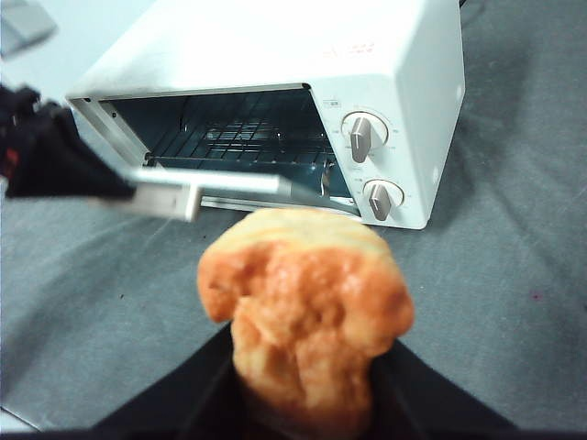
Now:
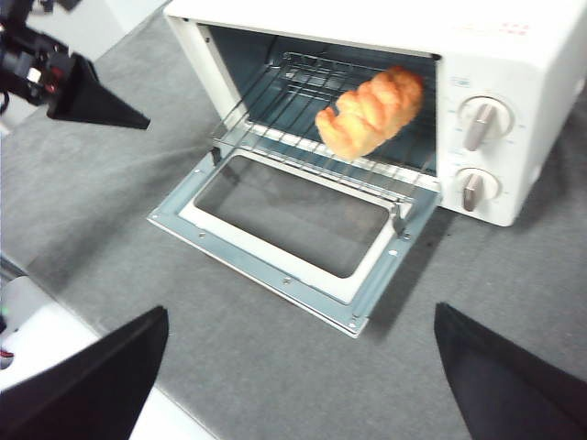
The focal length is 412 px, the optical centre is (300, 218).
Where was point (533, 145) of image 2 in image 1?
[413, 146]
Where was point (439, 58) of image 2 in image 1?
[309, 86]
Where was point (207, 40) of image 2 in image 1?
[114, 115]
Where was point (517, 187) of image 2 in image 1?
[417, 188]
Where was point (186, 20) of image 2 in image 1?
[88, 100]
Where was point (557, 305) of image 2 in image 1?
[486, 293]
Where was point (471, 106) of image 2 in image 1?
[349, 123]
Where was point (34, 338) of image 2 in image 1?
out of view
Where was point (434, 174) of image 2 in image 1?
[349, 195]
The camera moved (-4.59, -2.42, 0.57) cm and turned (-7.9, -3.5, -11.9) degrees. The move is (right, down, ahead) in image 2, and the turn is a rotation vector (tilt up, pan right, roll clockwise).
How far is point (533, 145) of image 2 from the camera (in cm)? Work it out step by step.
Same point in image 1: (413, 146)
Lens distortion: small
Without the rotation = (413, 146) rotated by (7.9, 3.5, 11.9) degrees = (464, 113)
Shift in x = 464 - 533 = -69 px
Pixels from centre = 464 - 300 = 164 px
Depth = (focal length * move right - pixels from centre * move ahead) / shift = (412 * (-4.59) - 164 * 0.57) / (-69) = (-1891.08 - 93.48) / (-69) = -1984.56 / (-69) = 28.8 cm
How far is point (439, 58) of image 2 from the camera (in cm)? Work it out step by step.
Same point in image 1: (309, 86)
Lens distortion: small
Without the rotation = (309, 86) rotated by (7.9, 3.5, 11.9) degrees = (370, 27)
Shift in x = 370 - 439 = -69 px
Pixels from centre = 370 - 300 = 70 px
Depth = (focal length * move right - pixels from centre * move ahead) / shift = (412 * (-4.59) - 70 * 0.57) / (-69) = (-1891.08 - 39.9) / (-69) = -1930.98 / (-69) = 28.0 cm
